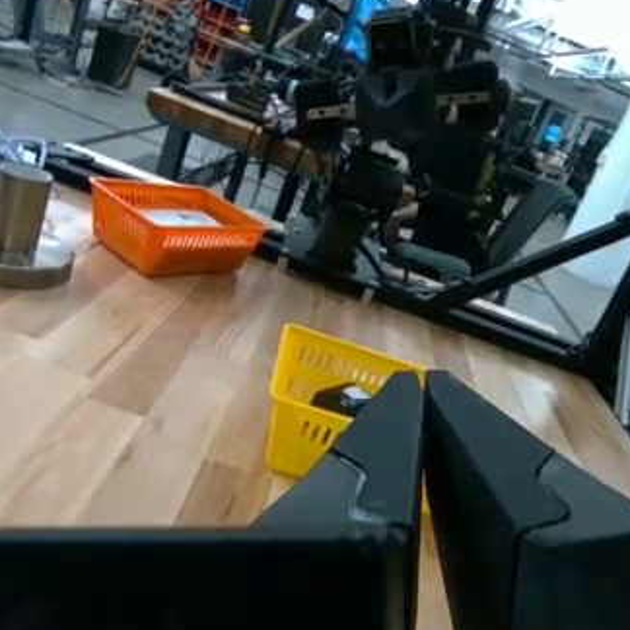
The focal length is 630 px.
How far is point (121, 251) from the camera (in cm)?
61.3
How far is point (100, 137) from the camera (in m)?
3.946
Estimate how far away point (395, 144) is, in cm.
63.0
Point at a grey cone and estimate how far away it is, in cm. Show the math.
Position in the image: (8, 230)
Endpoints: (3, 162), (3, 286)
Apparent size = 286 − 162 = 124 px
True size ≈ 9.6 cm
Depth = focal length × true size ÷ apparent size = 630 × 9.6 ÷ 124 = 48.8 cm
